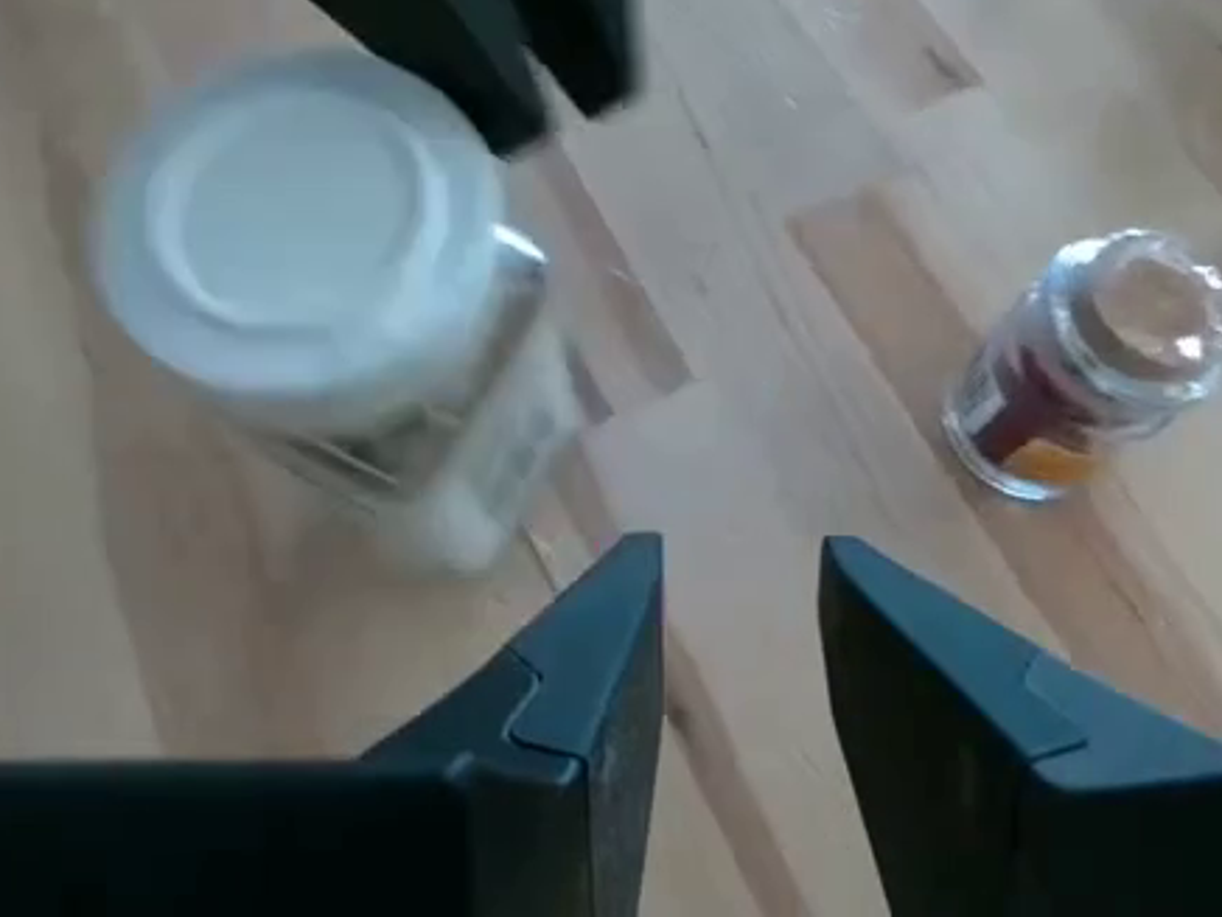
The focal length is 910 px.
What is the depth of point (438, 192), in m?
0.100
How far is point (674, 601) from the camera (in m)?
0.198
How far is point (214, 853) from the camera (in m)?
0.036
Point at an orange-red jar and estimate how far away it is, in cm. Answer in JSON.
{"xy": [1094, 365], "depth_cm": 17.6}
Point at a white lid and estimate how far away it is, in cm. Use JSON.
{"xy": [295, 217], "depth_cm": 9.8}
